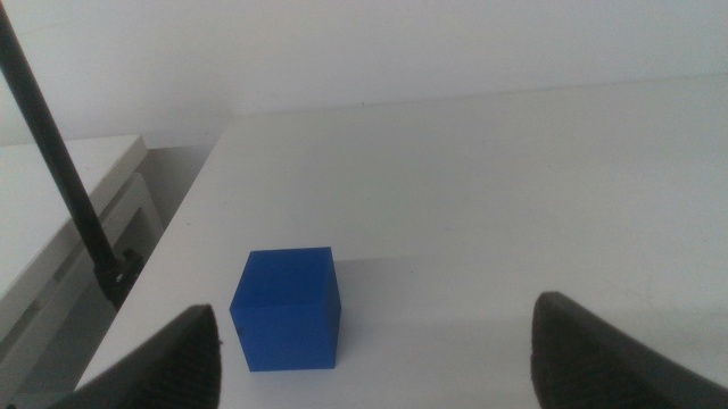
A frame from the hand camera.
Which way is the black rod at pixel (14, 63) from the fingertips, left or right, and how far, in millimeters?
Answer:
248 to the left
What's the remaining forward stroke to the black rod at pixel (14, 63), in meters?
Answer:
0.271
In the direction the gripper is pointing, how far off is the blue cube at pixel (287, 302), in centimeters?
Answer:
11.8
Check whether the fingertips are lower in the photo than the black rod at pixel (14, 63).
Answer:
yes
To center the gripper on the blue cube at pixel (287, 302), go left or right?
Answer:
left
